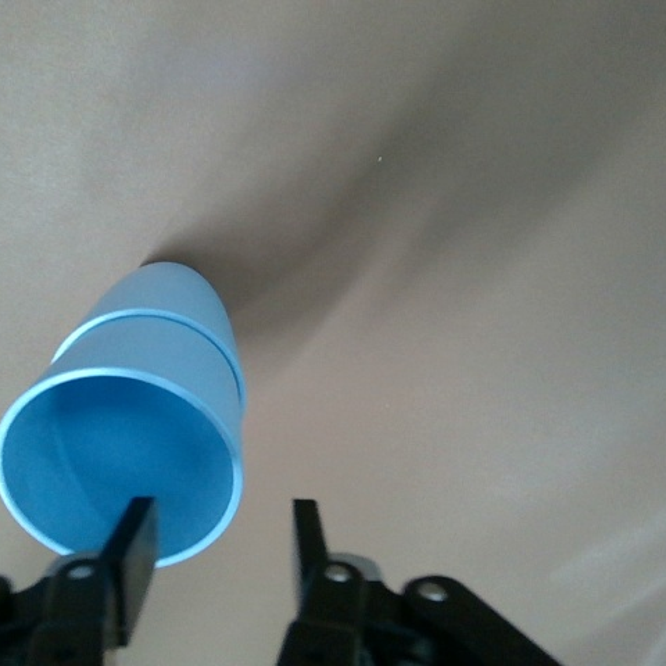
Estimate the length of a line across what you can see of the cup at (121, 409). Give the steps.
True size ~ 7.7 cm
Edge pixels: (55, 355), (236, 504)
Apparent size = sqrt((236 - 55)**2 + (504 - 355)**2) = 234 px
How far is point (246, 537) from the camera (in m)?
0.390
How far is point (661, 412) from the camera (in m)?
0.361
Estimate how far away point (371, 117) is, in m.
0.273
